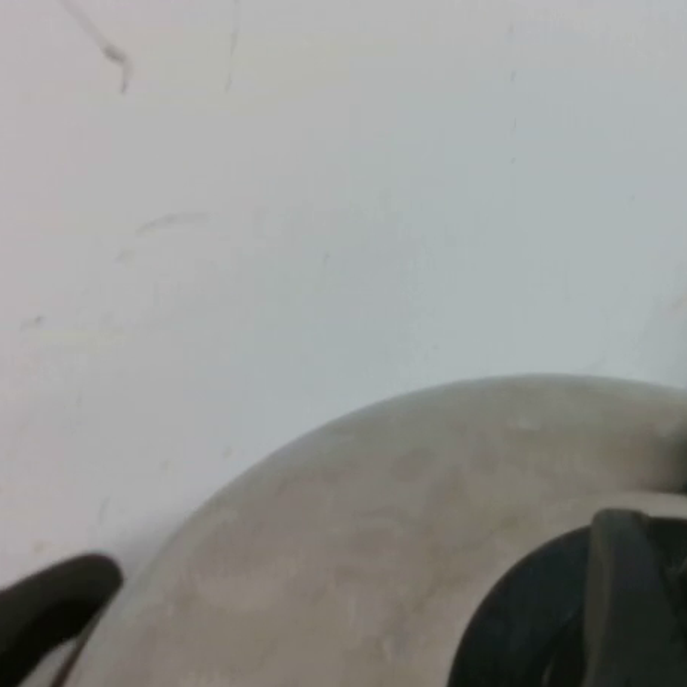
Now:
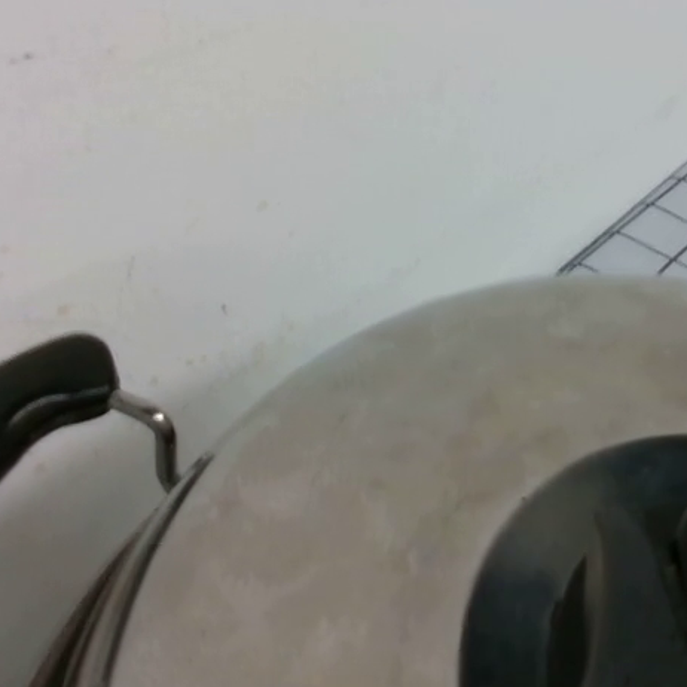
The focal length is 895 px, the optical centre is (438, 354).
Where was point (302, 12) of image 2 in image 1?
[271, 290]
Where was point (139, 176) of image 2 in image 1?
[121, 424]
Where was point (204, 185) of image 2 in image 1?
[177, 433]
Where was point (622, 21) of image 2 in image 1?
[545, 300]
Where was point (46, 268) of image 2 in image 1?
[30, 507]
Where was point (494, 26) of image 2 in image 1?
[434, 302]
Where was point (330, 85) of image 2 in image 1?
[293, 349]
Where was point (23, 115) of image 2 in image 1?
[28, 370]
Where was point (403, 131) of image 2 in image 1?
[356, 389]
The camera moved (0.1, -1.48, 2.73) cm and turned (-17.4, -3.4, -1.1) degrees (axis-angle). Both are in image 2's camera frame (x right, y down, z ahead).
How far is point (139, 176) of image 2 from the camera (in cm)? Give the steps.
Same point in image 1: (121, 424)
Lens distortion: small
With the camera's turn undone = (121, 424) rotated by (17.4, 3.4, 1.1) degrees = (175, 144)
Shift in x = 175 - 139 = 36 px
Pixels from centre = 175 - 438 = -263 px
Depth = (focal length * move right - pixels from centre * move ahead) / shift = (895 * 0.1 - (-263) * 2.73) / 36 = (89.5 - (-717.99)) / 36 = 807.49 / 36 = 22.4 cm
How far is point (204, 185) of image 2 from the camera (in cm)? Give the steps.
Same point in image 1: (177, 433)
Lens distortion: small
With the camera's turn undone = (177, 433) rotated by (17.4, 3.4, 1.1) degrees = (231, 154)
Shift in y = 154 - 185 = -31 px
Pixels from centre = 154 - 354 = -200 px
Depth = (focal length * move down - pixels from centre * move ahead) / shift = (895 * (-1.48) - (-200) * 2.73) / (-31) = (-1324.6 - (-546)) / (-31) = -778.6 / (-31) = 25.1 cm
